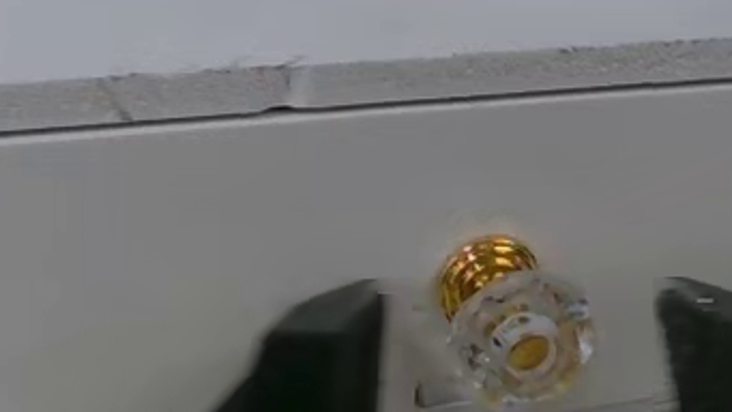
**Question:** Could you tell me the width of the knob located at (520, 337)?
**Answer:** 1.9 cm.

